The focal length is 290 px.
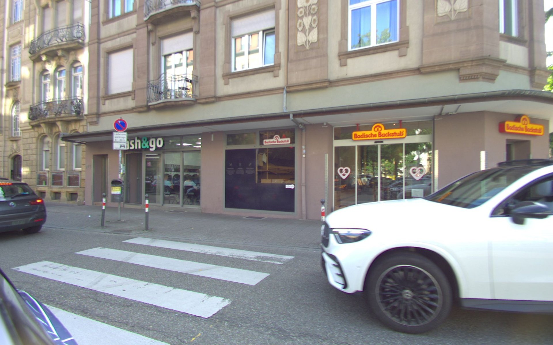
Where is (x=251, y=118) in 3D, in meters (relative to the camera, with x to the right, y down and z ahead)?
(-0.63, -1.57, 8.67)

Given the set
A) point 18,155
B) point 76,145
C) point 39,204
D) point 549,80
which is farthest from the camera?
point 18,155

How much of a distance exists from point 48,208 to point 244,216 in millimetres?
5405

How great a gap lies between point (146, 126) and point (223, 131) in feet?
9.18

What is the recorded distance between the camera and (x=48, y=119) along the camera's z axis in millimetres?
14637

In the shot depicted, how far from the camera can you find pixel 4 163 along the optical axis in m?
17.8

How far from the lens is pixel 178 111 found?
1152 cm

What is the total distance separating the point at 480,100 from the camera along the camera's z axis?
6296 millimetres

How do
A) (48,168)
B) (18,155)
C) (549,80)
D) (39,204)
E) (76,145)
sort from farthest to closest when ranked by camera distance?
(18,155) > (48,168) > (76,145) > (549,80) > (39,204)

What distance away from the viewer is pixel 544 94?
6.11 m

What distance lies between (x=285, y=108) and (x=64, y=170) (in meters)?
12.7

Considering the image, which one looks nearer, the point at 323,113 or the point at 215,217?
the point at 323,113

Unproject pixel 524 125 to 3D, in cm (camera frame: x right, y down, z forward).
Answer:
(637, -114, 724)

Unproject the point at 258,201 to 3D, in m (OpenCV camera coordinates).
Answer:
(-0.48, 0.98, 9.78)

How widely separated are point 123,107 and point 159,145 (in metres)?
3.50

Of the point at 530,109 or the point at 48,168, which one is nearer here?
the point at 530,109

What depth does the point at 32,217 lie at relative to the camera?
6.68 metres

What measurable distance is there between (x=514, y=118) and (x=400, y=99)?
275cm

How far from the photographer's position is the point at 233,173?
10.2 m

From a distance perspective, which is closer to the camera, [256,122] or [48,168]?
[256,122]

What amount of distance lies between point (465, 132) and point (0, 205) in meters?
10.9

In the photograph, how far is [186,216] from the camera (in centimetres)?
998

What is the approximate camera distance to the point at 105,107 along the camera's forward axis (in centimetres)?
1359
